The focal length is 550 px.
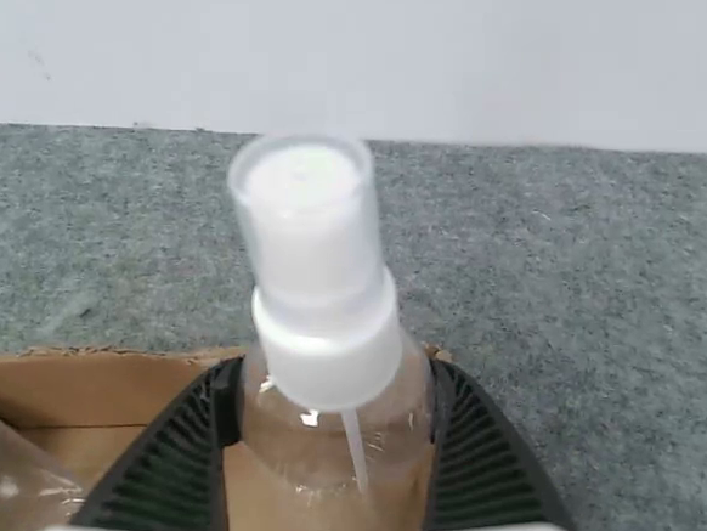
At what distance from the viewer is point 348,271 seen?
3.29 inches

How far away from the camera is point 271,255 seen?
80 mm

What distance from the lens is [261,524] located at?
18.9 cm

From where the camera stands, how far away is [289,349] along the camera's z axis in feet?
0.303

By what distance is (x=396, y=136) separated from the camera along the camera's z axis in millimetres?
301

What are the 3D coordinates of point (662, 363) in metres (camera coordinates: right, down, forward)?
(0.124, 0.040, 0.220)

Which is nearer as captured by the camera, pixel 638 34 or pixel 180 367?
pixel 180 367

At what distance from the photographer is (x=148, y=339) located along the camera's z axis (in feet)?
0.767

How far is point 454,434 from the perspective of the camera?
102 millimetres

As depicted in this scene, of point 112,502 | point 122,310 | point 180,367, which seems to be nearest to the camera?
point 112,502

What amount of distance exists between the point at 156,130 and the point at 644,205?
262 mm

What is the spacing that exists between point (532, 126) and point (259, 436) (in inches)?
9.35

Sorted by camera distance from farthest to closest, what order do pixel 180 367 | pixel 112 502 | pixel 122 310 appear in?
pixel 122 310 > pixel 180 367 > pixel 112 502

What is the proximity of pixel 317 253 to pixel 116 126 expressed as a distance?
10.79 inches

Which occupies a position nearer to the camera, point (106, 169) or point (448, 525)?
point (448, 525)

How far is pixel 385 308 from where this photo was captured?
9.4 centimetres

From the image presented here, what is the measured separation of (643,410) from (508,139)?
0.507 feet

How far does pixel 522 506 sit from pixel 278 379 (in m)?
0.047

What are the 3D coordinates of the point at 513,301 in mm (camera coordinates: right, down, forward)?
(70, 16, 241)

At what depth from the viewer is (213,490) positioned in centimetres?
8.7

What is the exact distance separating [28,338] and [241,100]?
0.152 m

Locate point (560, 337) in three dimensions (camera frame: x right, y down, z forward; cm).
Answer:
(8.7, 3.0, 22.9)
